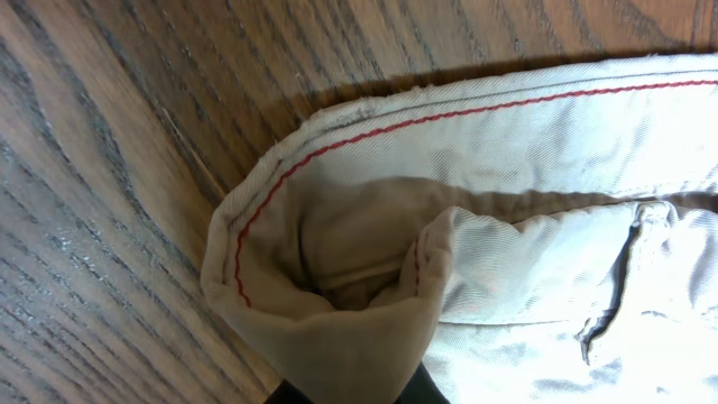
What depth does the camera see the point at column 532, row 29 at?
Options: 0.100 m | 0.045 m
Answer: 0.100 m
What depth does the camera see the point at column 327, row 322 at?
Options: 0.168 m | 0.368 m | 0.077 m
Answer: 0.077 m
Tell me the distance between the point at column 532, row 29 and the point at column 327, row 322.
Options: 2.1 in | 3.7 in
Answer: 3.7 in
